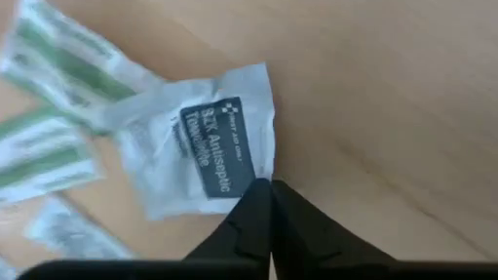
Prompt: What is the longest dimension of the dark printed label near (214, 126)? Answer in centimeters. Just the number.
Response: 3.4

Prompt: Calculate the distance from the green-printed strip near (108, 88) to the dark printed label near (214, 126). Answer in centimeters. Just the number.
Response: 4.1

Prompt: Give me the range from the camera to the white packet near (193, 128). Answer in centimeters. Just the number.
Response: 10.7

